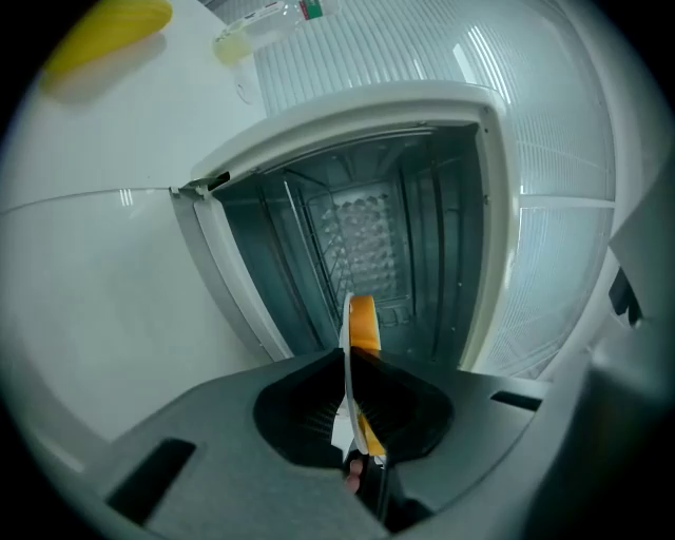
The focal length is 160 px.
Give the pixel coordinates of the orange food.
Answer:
[363, 323]

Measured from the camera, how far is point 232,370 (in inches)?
5.21

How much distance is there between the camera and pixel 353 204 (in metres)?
0.303

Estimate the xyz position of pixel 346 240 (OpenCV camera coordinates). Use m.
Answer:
(0.012, -0.064, 0.342)

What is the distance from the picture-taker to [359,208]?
0.306 metres

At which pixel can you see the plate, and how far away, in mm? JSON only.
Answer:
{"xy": [346, 348], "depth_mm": 99}

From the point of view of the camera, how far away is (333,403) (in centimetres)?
8.6

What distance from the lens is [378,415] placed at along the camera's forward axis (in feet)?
0.234

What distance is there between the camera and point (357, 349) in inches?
3.77

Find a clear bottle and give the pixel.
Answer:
[264,25]

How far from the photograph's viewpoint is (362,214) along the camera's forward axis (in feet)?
1.024

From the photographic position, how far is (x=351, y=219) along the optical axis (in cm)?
32.1
